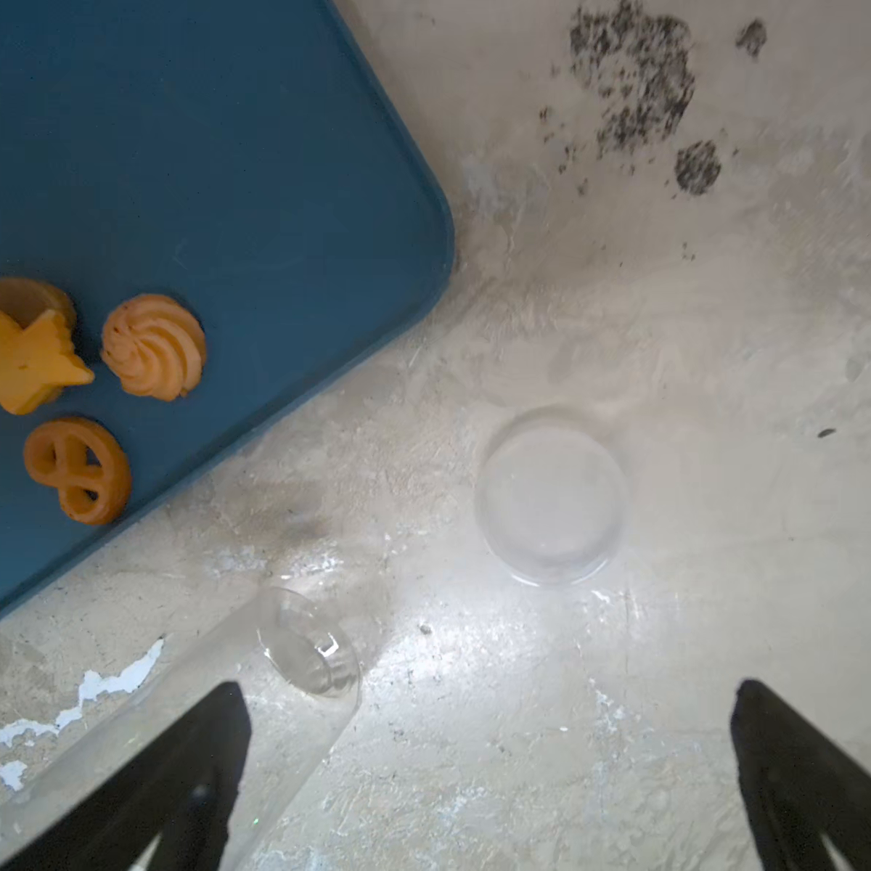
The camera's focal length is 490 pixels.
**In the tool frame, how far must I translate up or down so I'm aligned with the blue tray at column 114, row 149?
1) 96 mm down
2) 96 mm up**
2) 96 mm up

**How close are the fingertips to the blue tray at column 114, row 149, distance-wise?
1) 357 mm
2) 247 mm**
2) 247 mm

